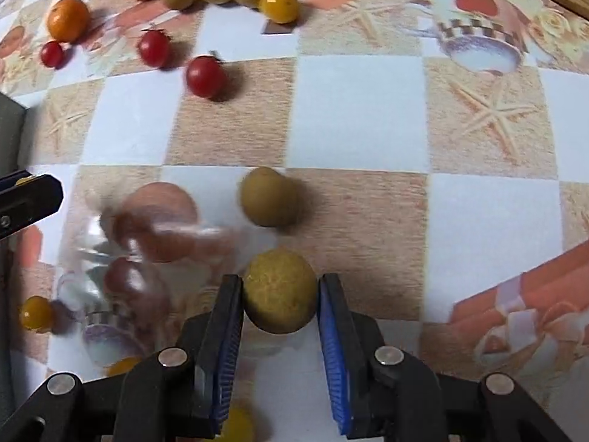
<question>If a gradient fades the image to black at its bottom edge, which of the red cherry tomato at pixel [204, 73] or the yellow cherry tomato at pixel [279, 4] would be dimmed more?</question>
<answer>The red cherry tomato</answer>
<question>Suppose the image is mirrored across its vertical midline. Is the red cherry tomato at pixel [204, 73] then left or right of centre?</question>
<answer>Right</answer>
